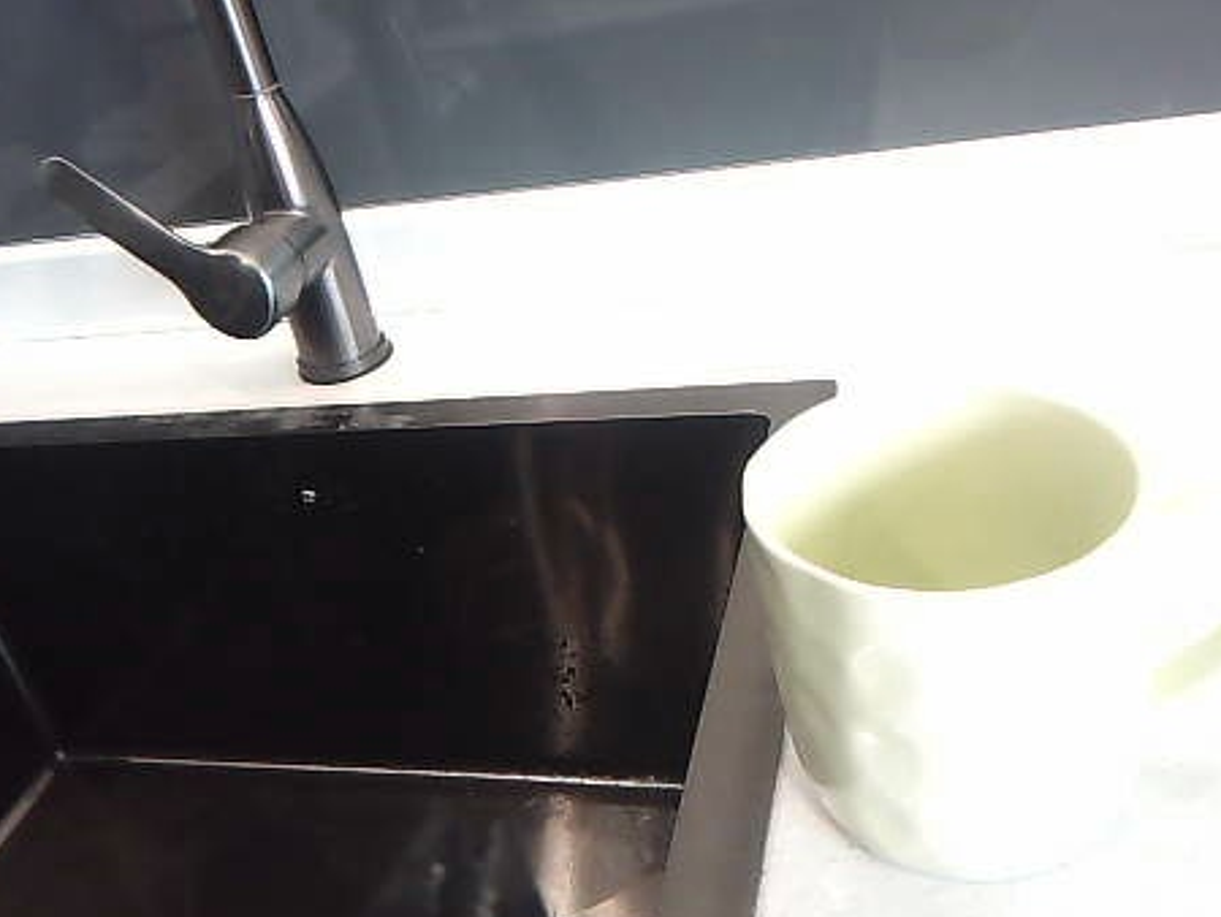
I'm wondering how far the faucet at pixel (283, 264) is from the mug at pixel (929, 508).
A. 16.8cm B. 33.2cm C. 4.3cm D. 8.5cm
B
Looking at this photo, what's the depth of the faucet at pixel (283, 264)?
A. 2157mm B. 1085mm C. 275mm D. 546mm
D
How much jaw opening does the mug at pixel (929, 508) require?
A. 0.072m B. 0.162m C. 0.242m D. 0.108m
D
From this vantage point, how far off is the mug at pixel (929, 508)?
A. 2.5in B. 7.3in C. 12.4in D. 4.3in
C
